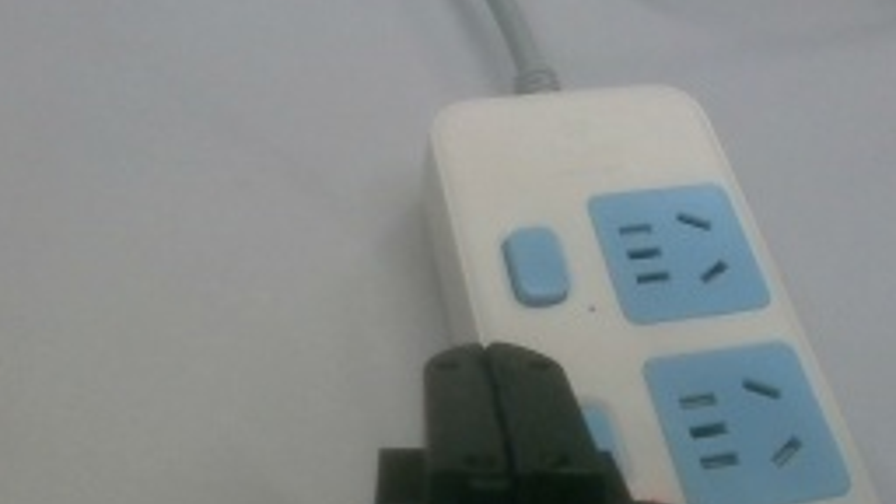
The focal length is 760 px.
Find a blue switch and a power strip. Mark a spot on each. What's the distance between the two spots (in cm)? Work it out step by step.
Blue switch: at (530, 246), depth ≈ 16.6 cm
Power strip: at (603, 260), depth ≈ 16.7 cm
Gap in the image plane ≈ 1.7 cm
Depth gap = 16.7 - 16.6 = 0.1 cm
Straight-line distance = √(gap in the image plane² + depth gap²) = √(1.7² + 0.1²) = 1.7 cm
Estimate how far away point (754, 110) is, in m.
0.232
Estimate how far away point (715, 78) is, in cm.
23.6
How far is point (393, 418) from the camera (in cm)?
17.9
